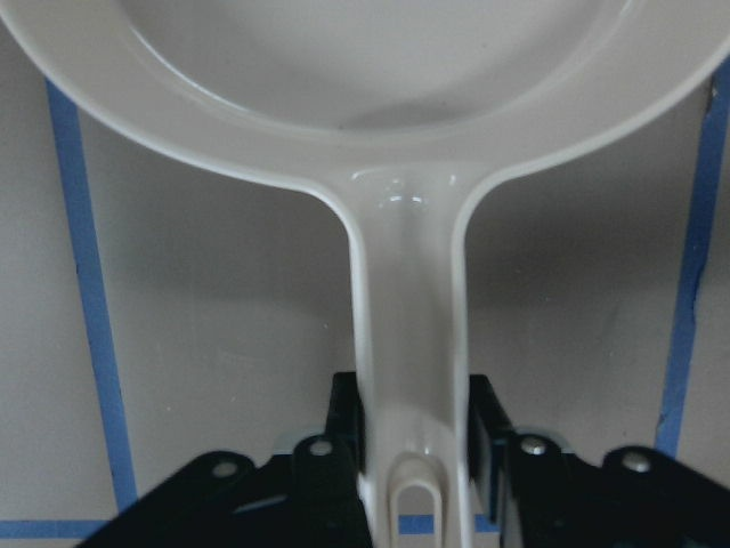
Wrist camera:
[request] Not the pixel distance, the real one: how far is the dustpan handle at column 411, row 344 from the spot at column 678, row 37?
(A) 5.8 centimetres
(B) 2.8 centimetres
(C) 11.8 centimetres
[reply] C
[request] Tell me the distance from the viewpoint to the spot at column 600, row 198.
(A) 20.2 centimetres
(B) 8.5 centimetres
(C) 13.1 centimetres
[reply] A
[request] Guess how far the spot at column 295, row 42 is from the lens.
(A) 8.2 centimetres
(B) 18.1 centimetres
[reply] B
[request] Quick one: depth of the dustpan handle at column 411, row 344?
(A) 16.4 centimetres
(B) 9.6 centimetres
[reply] A
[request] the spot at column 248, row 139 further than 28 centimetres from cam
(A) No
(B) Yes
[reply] A
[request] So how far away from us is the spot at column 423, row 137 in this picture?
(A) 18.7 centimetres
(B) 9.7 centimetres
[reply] A
